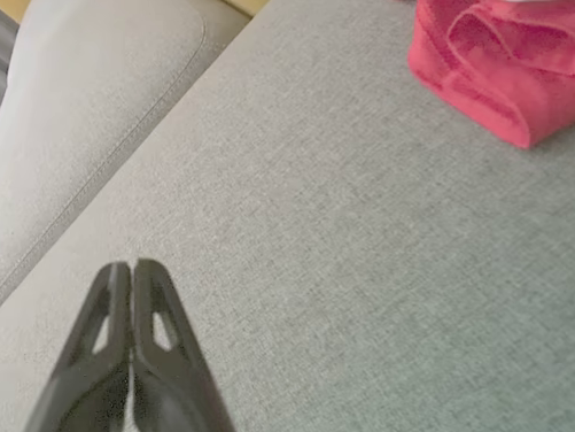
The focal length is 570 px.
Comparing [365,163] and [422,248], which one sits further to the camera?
[365,163]

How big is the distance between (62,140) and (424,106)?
0.556 meters

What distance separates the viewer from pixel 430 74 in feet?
0.804

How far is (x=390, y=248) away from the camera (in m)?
0.216

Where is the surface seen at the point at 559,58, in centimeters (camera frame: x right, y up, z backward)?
(8.1, 4.8, -20.3)

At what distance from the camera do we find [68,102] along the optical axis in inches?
29.41

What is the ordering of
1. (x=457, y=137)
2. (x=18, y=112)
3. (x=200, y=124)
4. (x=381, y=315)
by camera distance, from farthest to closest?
(x=18, y=112) > (x=200, y=124) > (x=457, y=137) > (x=381, y=315)

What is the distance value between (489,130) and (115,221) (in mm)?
247

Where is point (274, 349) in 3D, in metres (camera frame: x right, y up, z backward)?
(-0.005, -0.051, -0.222)

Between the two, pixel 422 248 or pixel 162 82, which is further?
pixel 162 82

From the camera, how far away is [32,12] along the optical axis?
2.027 m

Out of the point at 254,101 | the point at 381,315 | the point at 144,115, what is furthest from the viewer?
the point at 144,115

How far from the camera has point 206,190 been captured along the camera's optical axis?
12.40 inches

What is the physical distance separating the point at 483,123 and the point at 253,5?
468 mm

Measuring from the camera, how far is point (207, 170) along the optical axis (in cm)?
32.8

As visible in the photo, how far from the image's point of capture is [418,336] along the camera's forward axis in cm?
19.3

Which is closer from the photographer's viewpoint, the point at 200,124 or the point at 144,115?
the point at 200,124

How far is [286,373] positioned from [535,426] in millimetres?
80

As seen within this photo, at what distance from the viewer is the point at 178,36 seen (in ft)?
2.150

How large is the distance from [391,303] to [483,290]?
0.093 feet

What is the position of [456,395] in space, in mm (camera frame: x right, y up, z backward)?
(46, -51, -178)

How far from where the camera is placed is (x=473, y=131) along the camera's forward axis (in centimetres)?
22.4

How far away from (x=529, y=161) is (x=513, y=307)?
49mm
